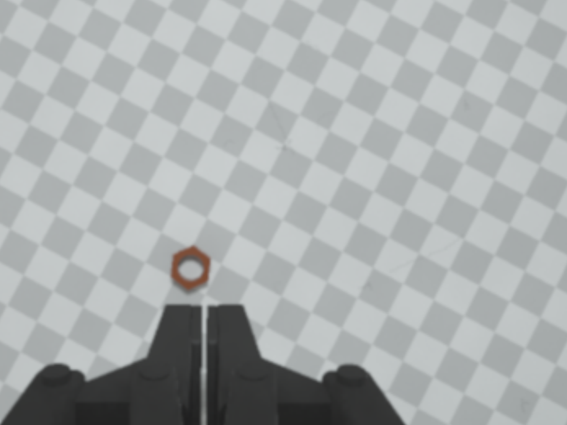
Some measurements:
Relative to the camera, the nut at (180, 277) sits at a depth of 230 mm.
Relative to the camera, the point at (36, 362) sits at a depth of 232 mm.
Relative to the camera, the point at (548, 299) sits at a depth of 249 mm.
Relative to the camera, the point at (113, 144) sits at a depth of 234 mm.
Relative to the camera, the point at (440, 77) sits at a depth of 244 mm.
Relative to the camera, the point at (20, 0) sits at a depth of 230 mm.
